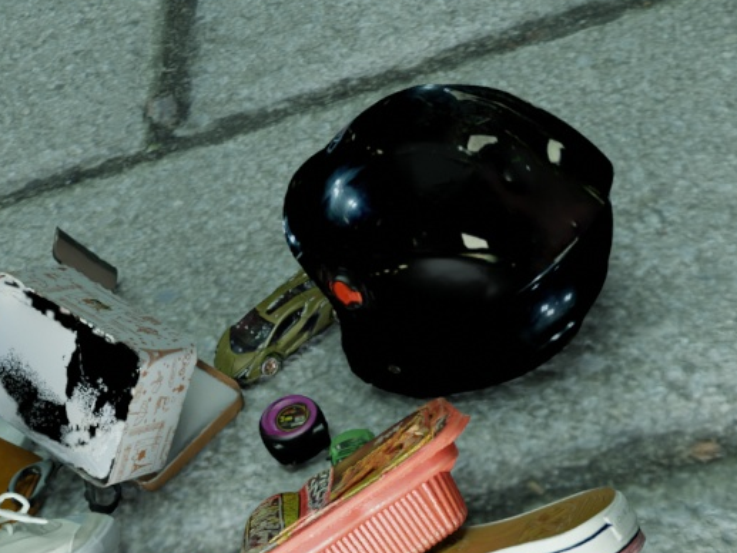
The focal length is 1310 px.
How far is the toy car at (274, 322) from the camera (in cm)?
120.8
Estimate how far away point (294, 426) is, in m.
1.079
